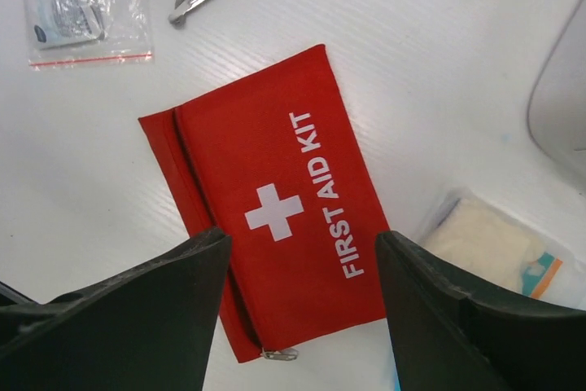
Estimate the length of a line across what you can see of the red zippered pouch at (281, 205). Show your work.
Actual span ≈ 17.9 cm
Endpoints: (232, 84), (333, 332)
Apparent span = √((333 − 232)² + (332 − 84)²) = 268 px
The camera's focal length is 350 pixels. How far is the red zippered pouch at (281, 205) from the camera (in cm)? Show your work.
Distance from the camera = focal length × actual span / apparent span = 350 × 17.9 / 268 = 23.4 cm
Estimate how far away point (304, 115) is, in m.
0.227
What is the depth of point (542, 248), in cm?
24.4
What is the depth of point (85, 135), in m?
0.251
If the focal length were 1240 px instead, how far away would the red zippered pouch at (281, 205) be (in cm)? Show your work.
Distance from the camera = focal length × actual span / apparent span = 1240 × 17.9 / 268 = 82.8 cm
